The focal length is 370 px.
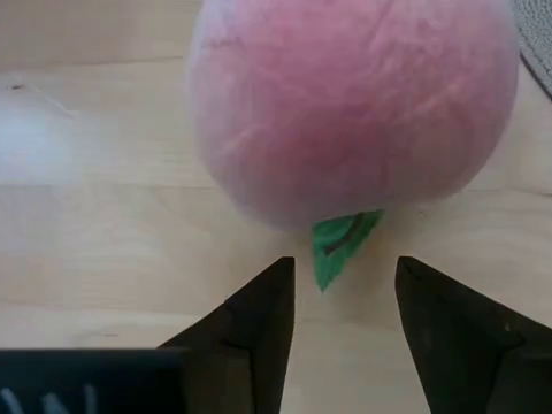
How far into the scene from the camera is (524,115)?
12.3 centimetres

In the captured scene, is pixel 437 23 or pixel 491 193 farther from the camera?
pixel 491 193

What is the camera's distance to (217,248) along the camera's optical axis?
0.150 m

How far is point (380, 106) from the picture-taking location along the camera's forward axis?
0.085m

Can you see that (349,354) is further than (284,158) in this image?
Yes

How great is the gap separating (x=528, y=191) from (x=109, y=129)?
16.5 cm

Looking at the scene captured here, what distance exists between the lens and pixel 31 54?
0.561 ft

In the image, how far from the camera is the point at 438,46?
8.0 centimetres

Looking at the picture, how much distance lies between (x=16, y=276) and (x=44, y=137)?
0.062 meters

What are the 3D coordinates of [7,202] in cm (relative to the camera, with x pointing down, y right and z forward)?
(-0.2, -11.8, 17.2)

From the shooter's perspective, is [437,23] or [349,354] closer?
[437,23]

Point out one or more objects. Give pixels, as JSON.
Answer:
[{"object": "leaf", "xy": [338, 243]}]

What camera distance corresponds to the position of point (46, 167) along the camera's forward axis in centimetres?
16.9

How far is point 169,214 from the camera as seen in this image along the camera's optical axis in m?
0.156

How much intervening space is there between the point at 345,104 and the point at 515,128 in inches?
3.07

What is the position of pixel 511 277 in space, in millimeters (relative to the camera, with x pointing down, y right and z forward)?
(25, 82, 123)

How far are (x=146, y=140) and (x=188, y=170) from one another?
0.022m

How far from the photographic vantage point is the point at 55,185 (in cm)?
16.7
